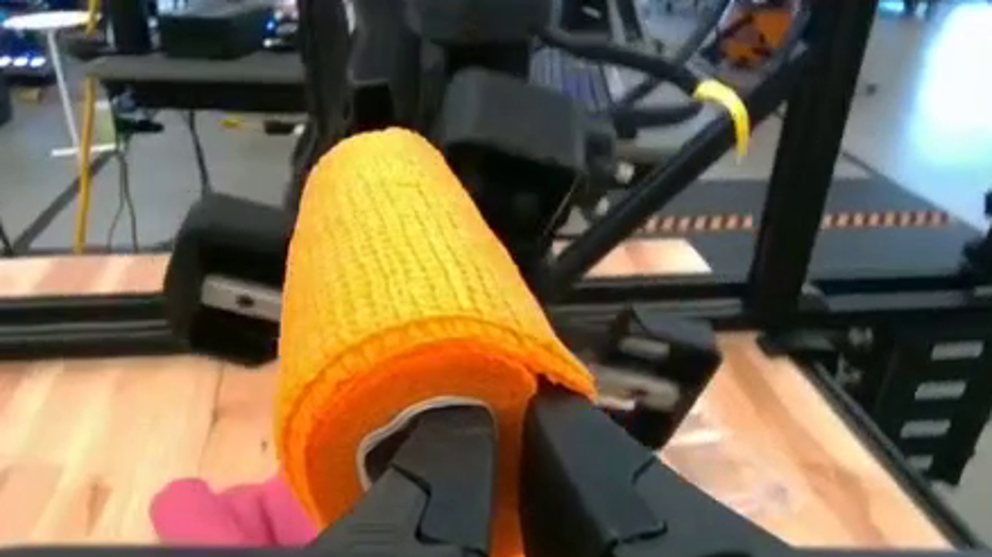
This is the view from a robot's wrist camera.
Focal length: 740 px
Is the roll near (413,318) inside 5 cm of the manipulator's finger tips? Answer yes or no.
yes
